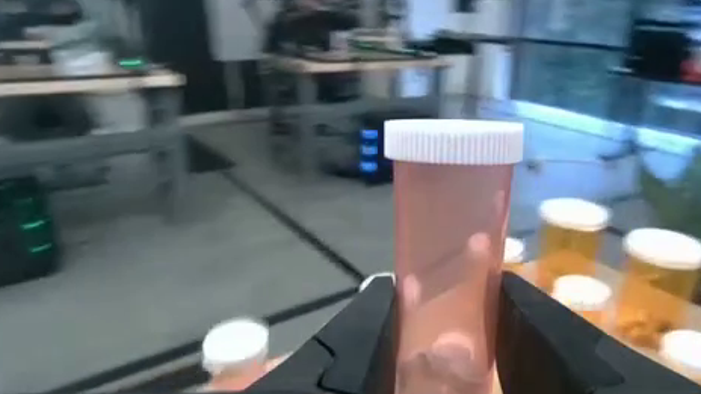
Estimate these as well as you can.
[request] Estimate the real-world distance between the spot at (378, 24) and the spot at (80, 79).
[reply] About 2.149 m
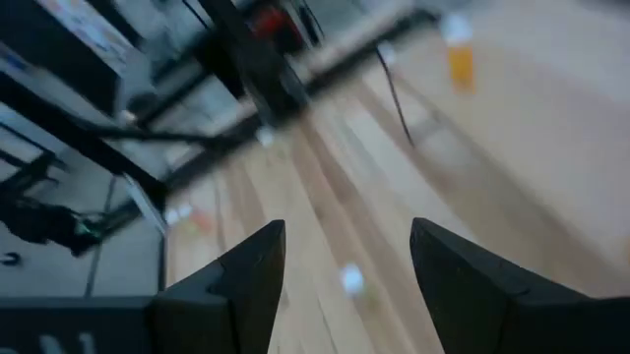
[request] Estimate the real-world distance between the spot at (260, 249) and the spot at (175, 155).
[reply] About 0.844 m
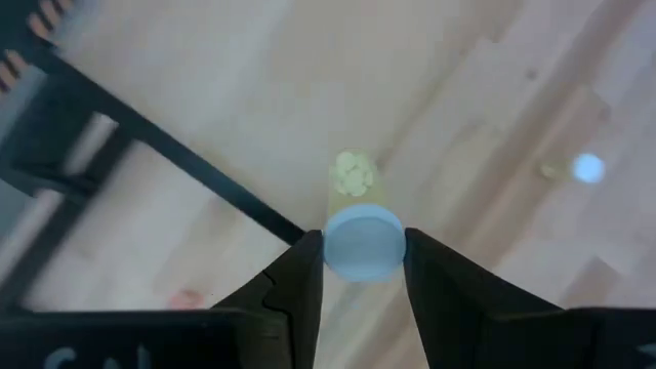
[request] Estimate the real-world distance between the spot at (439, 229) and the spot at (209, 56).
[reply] About 0.286 m
